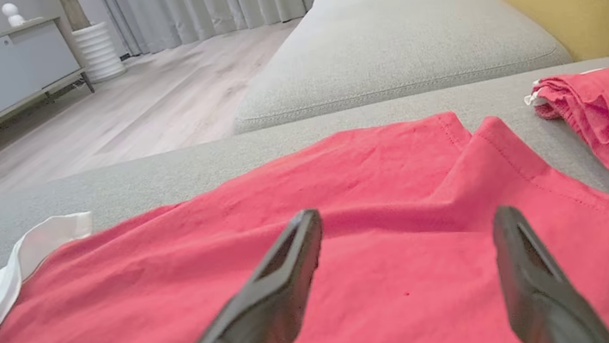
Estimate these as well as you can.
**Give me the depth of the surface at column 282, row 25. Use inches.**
138.1 inches

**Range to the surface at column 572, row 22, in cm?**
58.9 centimetres

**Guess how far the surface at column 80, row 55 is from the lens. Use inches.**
121.3 inches

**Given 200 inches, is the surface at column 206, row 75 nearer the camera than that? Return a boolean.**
true

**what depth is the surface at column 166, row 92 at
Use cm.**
253.4 centimetres

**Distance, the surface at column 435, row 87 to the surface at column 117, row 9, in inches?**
154.2 inches

